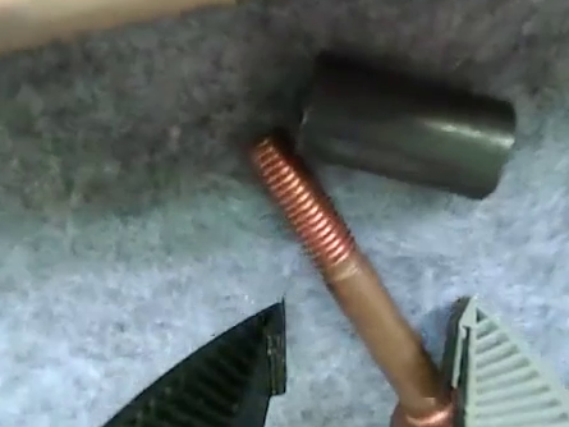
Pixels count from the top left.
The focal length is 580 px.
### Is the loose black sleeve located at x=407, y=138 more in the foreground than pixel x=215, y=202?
yes

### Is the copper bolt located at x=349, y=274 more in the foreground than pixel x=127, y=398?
yes

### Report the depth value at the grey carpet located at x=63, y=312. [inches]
4.5 in

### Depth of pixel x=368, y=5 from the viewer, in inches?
3.5 in

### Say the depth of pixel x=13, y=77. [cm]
9.8 cm

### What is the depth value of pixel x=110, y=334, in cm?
11.6 cm

